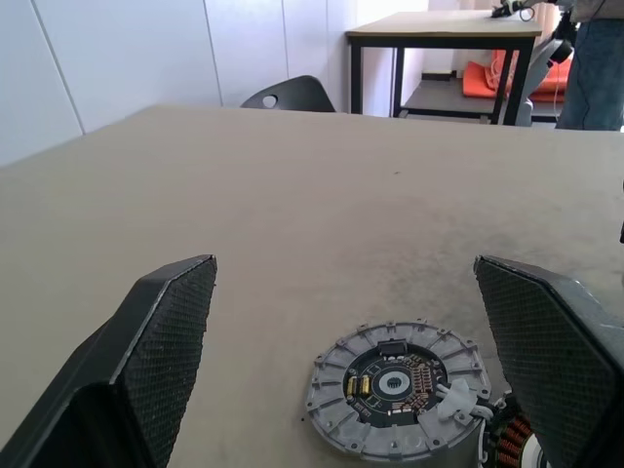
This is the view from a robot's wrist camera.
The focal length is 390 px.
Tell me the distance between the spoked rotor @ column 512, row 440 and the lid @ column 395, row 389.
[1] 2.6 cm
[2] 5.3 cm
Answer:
2
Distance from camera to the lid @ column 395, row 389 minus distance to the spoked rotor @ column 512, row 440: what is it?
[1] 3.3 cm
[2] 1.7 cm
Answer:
1
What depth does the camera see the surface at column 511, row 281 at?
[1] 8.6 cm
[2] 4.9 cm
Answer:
1
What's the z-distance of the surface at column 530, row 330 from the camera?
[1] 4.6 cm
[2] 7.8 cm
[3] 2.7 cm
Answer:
2
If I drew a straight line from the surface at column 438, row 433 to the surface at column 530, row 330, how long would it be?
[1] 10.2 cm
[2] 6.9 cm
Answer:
1
